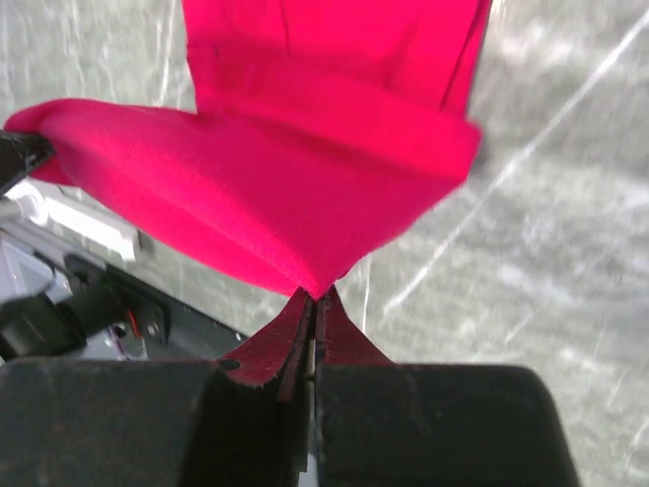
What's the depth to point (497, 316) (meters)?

0.285 m

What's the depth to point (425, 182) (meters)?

0.249 m

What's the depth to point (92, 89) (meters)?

0.407 m

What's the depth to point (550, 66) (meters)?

0.216 m

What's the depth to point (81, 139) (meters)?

0.196 m

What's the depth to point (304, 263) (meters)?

0.143 m

